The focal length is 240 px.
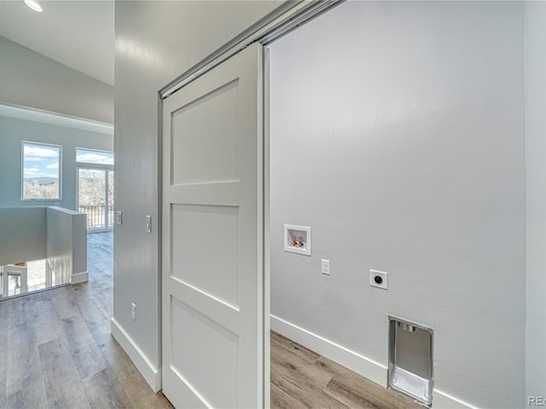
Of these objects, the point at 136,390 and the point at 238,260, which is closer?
the point at 238,260

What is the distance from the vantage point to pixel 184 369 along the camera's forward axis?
1419mm

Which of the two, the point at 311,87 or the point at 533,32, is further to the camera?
the point at 311,87

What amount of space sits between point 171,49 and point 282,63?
3.79 feet

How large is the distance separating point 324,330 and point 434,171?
148cm

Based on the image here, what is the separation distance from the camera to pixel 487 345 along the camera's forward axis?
1.24 meters

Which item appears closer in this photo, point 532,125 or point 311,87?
point 532,125

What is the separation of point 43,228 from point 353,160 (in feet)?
23.9

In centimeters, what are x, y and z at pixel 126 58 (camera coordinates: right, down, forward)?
(-120, -120, 202)

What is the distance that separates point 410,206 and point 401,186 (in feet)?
0.47

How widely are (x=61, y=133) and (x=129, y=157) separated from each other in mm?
7561

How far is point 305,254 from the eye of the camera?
2.11 m

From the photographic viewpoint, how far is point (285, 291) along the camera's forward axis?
89.6 inches

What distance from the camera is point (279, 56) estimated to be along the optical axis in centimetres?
230

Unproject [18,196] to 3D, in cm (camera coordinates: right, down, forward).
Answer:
(-671, -22, 664)

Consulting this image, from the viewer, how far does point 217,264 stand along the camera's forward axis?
46.7 inches

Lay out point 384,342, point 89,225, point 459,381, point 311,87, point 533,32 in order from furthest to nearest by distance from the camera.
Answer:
point 89,225
point 311,87
point 384,342
point 459,381
point 533,32

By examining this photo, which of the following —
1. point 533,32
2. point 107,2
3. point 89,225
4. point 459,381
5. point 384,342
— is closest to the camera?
point 533,32

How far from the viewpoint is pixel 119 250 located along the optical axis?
218 centimetres

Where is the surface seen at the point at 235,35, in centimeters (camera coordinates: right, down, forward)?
(-15, -72, 103)

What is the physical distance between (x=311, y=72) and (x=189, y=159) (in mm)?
1366

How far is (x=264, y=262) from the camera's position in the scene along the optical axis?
100 centimetres

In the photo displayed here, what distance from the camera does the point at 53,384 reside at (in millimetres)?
1726
